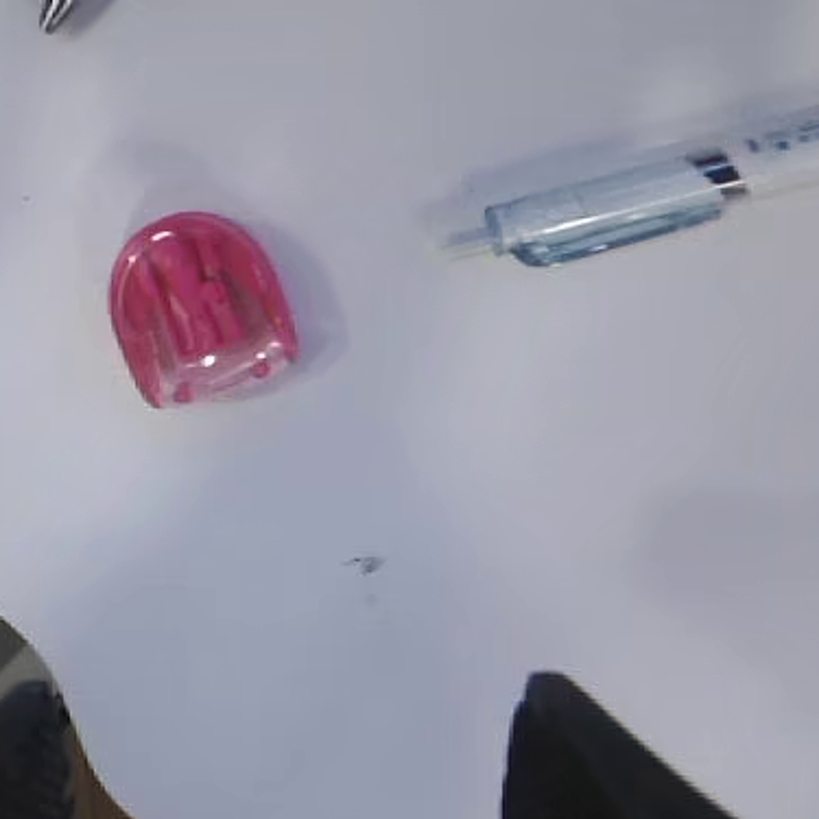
| the pink pencil sharpener forward separation from the gripper tips along the gripper's axis | 123 mm. |
| horizontal and vertical TCP correction for the pink pencil sharpener | Left 13 mm and up 9 mm. |
